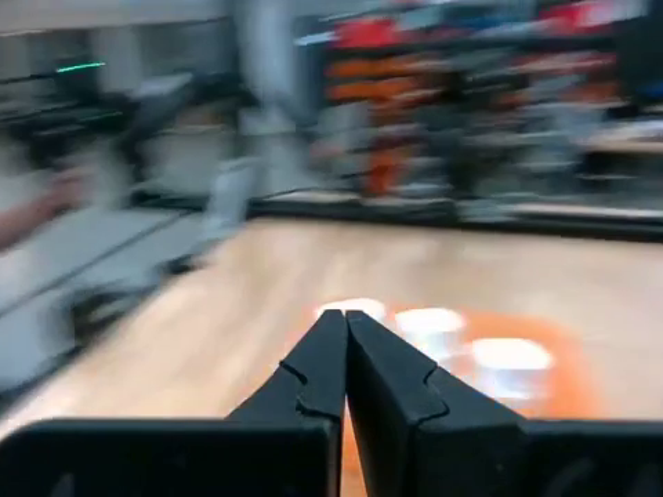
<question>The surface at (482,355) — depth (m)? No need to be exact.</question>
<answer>Roughly 0.31 metres.</answer>
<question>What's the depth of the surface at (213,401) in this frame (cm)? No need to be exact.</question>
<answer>35 centimetres, roughly.</answer>
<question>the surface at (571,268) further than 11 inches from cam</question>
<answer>yep</answer>
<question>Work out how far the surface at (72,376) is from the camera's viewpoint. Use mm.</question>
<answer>377 millimetres or so.</answer>
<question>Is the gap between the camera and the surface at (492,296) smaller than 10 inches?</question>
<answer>nope</answer>
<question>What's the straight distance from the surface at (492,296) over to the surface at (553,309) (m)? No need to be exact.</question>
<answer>Roughly 0.06 metres in a straight line.</answer>
